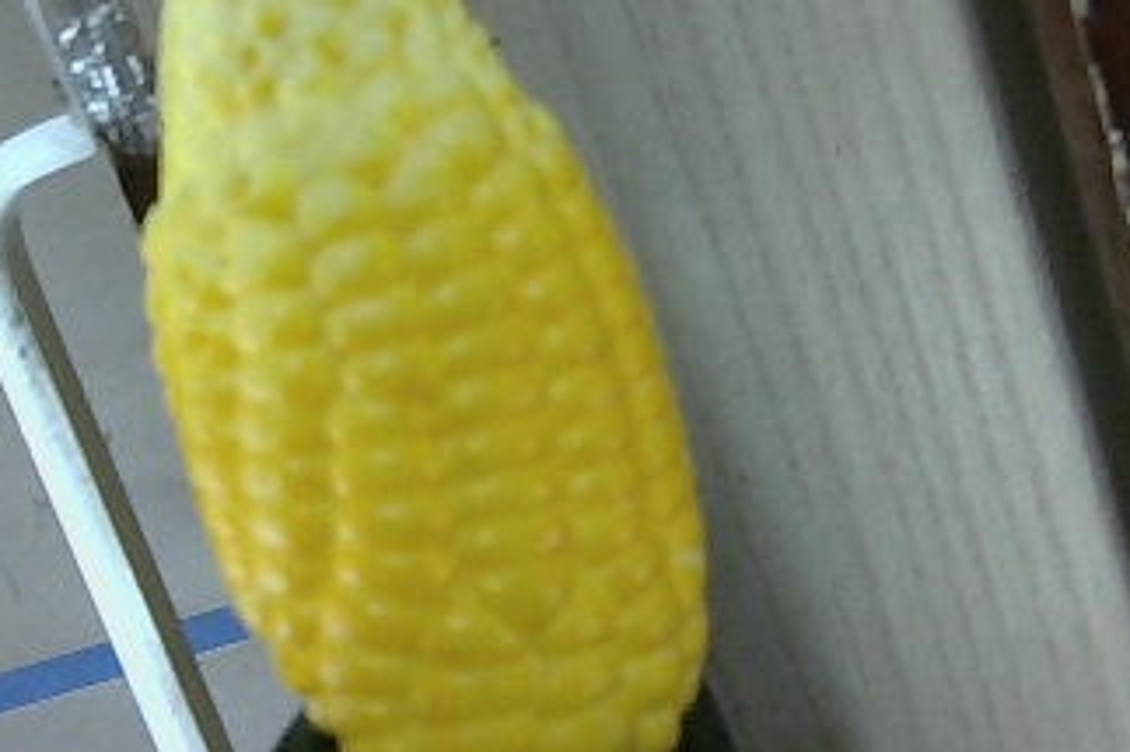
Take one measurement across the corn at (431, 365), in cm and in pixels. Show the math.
Real span ≈ 4.1 cm
Edges: (183, 438), (643, 303)
Apparent span = √((643 - 183)² + (438 - 303)²) = 479 px
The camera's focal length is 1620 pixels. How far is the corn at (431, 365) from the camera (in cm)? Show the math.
Distance from the camera = focal length · real span / apparent span = 1620 · 4.1 / 479 = 13.9 cm
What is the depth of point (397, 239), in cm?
13.0
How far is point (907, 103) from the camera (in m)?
0.27
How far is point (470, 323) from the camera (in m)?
0.13
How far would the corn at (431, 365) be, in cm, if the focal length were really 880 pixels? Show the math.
Distance from the camera = focal length · real span / apparent span = 880 · 4.1 / 479 = 7.5 cm
